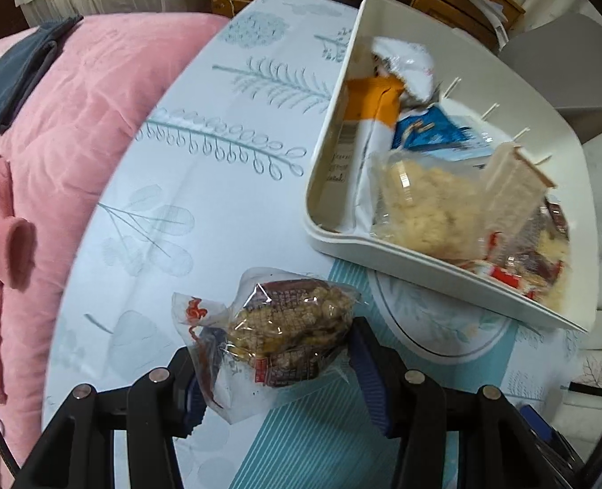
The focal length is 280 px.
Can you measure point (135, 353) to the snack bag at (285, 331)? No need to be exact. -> 15 cm
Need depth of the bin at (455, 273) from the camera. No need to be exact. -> 13 cm
